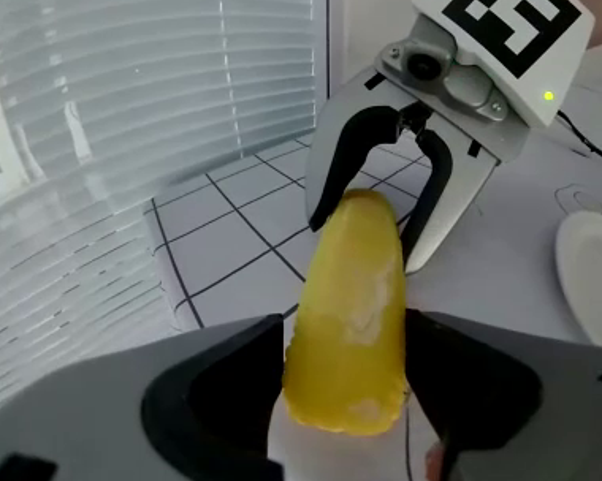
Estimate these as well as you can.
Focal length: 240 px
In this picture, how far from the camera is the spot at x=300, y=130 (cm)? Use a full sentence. Along the camera's viewing axis, the spot at x=300, y=130 is 37.9 cm out.
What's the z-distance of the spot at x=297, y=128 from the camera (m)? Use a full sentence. Looking through the camera, the spot at x=297, y=128 is about 0.373 m away.
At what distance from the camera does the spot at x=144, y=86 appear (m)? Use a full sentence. The spot at x=144, y=86 lies at roughly 0.214 m from the camera.
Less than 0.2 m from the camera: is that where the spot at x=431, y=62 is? yes
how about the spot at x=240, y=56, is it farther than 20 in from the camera no
